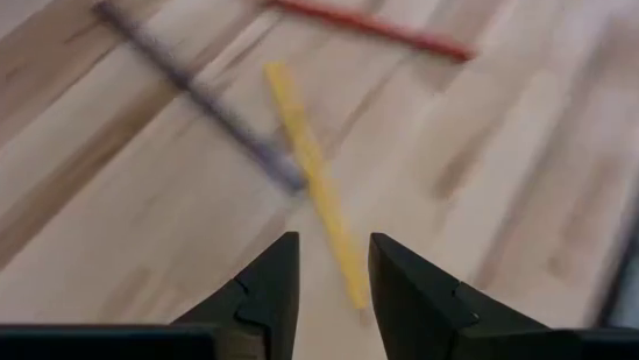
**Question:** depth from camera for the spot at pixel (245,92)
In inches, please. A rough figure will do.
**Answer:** 9

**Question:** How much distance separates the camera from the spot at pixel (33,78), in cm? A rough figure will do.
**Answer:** 20

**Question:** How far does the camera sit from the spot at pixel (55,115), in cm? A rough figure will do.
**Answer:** 20

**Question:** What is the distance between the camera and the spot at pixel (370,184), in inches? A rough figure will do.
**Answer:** 10

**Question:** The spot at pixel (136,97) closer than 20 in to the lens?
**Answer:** Yes.

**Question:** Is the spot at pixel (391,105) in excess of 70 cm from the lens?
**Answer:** No.

